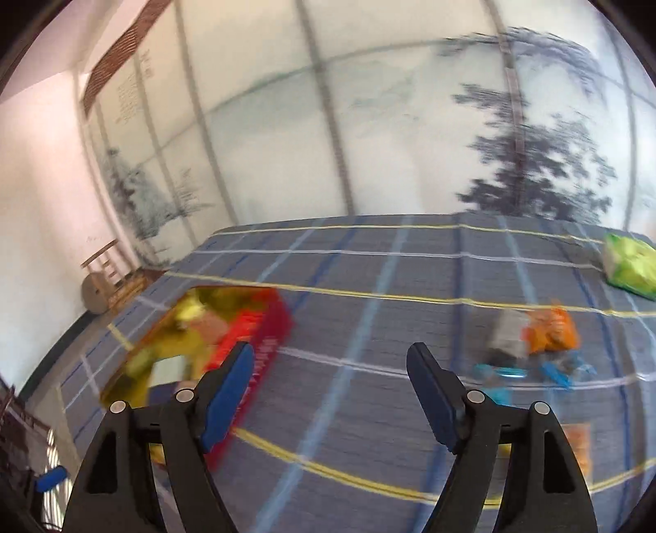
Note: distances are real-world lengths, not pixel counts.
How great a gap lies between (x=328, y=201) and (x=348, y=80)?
379 millimetres

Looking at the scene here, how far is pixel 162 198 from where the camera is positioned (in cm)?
115.7

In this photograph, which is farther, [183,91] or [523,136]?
[183,91]

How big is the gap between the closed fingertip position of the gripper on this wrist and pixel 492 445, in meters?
0.094

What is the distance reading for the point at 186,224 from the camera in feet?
3.970

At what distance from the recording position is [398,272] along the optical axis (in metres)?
0.357

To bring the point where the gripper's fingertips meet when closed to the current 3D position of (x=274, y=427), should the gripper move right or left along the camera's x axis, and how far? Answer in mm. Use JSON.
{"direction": "left", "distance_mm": 51}

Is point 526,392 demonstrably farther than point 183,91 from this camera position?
No

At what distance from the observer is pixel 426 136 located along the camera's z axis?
1.737 feet

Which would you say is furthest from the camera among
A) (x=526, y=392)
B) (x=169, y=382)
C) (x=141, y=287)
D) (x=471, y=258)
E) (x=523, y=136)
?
(x=141, y=287)

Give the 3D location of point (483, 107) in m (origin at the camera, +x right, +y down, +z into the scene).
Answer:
(0.368, -0.407, 0.416)

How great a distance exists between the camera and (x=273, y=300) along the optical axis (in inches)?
10.86

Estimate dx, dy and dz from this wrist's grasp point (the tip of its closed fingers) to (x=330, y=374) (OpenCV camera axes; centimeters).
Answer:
(0.0, 6.1, 11.0)

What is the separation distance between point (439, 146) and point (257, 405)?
65.3cm

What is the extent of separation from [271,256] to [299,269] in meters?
0.100

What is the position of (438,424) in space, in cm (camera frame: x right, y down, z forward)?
(3.6, 4.9, 6.8)

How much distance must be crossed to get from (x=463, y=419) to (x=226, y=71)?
977mm

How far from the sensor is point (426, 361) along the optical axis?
8.9cm

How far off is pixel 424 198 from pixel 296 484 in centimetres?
67.9

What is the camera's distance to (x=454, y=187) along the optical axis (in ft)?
1.895

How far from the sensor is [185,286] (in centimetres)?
48.2

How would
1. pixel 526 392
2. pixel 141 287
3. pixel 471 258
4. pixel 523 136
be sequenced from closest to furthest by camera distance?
1. pixel 526 392
2. pixel 471 258
3. pixel 523 136
4. pixel 141 287

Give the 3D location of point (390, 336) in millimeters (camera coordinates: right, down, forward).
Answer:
(66, 64, 262)

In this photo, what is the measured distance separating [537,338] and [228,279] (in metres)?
0.490

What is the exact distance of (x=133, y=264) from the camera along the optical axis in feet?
5.774

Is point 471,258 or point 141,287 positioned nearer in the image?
point 471,258

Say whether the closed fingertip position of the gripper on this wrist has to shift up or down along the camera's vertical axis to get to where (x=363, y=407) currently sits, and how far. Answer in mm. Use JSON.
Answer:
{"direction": "down", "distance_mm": 78}
